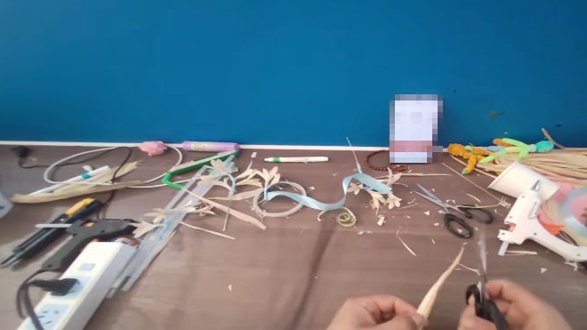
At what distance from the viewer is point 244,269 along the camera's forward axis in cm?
40.5

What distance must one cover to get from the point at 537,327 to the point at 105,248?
1.705 ft

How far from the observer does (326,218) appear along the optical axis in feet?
1.432

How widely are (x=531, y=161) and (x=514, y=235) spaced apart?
0.183 metres

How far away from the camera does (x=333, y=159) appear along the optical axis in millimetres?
541

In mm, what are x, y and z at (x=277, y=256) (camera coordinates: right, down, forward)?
(-19, 172, 407)

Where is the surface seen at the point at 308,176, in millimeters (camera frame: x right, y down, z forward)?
(31, 27, 519)

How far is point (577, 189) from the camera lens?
36.4cm

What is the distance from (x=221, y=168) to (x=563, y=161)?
0.581m

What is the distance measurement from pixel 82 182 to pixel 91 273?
0.862 feet

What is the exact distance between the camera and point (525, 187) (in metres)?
0.347

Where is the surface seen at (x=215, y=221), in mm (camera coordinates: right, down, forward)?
(-116, 120, 484)

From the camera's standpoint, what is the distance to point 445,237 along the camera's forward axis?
1.187 ft

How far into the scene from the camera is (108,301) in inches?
16.45

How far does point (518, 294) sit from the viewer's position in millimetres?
201

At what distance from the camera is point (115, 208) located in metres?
0.558

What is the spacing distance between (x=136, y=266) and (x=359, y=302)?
33.7 cm
